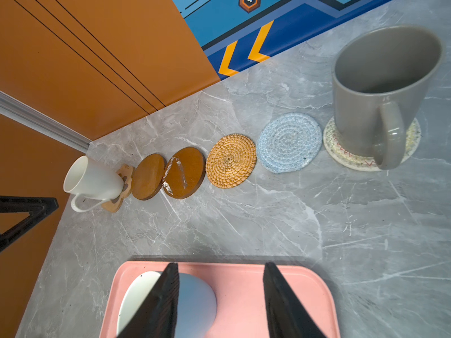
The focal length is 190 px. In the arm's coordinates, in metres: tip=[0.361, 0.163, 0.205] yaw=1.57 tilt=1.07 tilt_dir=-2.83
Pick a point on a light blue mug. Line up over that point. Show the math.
Light blue mug: pixel (197, 304)
Going straight down, the gripper lands at: (295, 276)
Gap right in the image ≈ -0.106 m
Gap up in the image ≈ -0.025 m
Image right, in the arm's axes = (cos(yaw), sin(yaw)) = (cos(1.57), sin(1.57)) = (0.001, 1.000)
Image up, in the arm's axes = (-sin(yaw), cos(yaw)) = (-1.000, 0.001)
Move = gap right × image right + gap up × image up = -0.106 × (0.001, 1.000) + (-0.025) × (-1.000, 0.001) = (0.025, -0.106) m
Target = tip + move = (0.361, 0.163) + (0.025, -0.106) = (0.386, 0.057) m
Length of the move = √(0.025² + (-0.106)²) = 0.109 m
Lined up already (within 0.02 m)? 0.109 ≥ 0.02, so no
